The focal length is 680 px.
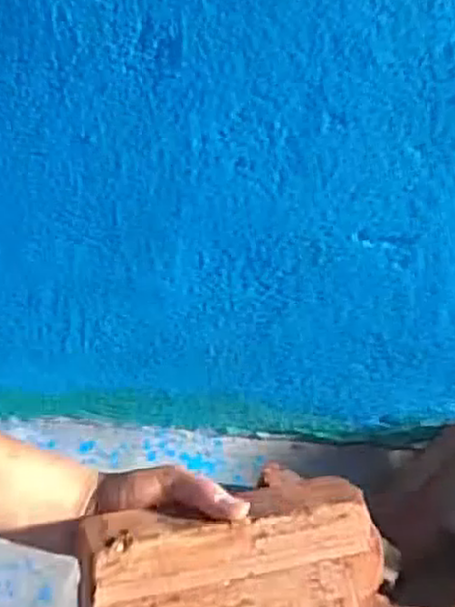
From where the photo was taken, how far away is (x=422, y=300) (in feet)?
2.976

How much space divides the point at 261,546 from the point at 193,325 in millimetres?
502

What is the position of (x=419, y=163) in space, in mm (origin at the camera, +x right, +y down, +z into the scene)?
(208, -154, 737)

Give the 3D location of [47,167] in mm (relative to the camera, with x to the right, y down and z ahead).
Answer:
(-209, -159, 768)

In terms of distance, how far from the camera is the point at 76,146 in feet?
2.434

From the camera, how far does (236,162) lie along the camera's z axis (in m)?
0.748

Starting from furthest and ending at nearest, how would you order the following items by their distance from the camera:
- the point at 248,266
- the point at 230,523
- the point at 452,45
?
the point at 248,266, the point at 452,45, the point at 230,523

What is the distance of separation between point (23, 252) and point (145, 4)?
1.308 ft

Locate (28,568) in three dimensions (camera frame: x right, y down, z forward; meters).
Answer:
(-0.294, 0.381, 1.053)

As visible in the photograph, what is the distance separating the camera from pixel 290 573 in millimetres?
511

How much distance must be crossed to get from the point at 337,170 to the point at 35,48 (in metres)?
0.347

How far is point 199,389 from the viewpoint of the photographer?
109.8cm

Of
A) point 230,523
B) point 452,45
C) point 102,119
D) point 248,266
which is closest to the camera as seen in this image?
point 230,523

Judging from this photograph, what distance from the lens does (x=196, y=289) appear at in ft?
3.018

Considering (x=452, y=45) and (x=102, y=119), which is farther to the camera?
(x=102, y=119)

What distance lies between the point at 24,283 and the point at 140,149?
30.1cm

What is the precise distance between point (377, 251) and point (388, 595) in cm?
45.9

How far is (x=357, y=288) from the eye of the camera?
0.900m

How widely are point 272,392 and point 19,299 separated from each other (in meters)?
0.410

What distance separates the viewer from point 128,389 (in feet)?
3.619

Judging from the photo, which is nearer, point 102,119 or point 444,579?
point 102,119

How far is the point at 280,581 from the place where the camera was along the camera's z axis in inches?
20.05

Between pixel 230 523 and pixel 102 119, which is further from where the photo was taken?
pixel 102 119
